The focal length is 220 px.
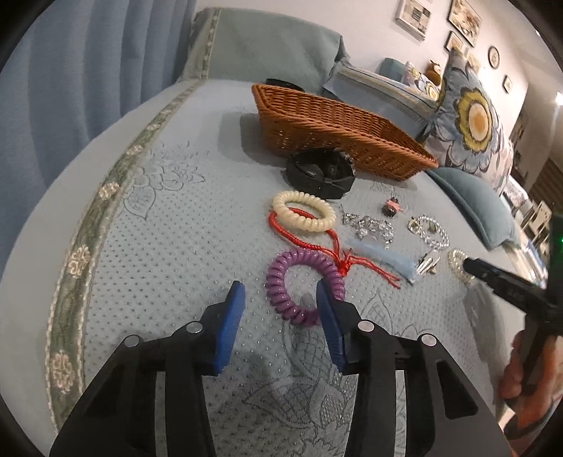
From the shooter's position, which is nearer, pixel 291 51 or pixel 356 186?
pixel 356 186

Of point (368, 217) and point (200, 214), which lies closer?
point (200, 214)

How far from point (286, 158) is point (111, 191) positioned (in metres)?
0.204

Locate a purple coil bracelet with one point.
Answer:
[303,284]

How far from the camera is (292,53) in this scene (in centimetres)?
83.5

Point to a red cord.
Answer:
(309, 243)

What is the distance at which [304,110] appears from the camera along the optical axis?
342 millimetres

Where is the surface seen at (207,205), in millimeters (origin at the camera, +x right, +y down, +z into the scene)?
(-61, -23, 172)

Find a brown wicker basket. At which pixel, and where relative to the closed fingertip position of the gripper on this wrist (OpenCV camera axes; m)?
[337, 126], offset (0.061, -0.149, 0.079)

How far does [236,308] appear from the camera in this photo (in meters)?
0.100

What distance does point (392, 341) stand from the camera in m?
0.065

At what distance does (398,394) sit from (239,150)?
0.942 feet

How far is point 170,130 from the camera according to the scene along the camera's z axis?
0.266 meters

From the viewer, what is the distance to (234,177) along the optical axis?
0.677ft

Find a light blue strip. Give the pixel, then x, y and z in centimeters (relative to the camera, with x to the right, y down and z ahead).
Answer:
(383, 258), at (8.8, 2.2, 17.1)

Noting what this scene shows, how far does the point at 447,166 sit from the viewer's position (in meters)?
0.429

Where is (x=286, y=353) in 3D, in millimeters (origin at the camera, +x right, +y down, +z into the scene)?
(3, 68, 108)

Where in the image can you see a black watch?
(318, 174)

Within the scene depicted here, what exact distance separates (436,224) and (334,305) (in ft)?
0.818

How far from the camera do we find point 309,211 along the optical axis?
196 millimetres

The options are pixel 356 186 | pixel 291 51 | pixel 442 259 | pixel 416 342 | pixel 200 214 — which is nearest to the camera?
pixel 416 342

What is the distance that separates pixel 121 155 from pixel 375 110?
30.69 inches

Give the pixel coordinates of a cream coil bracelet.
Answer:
[304,214]
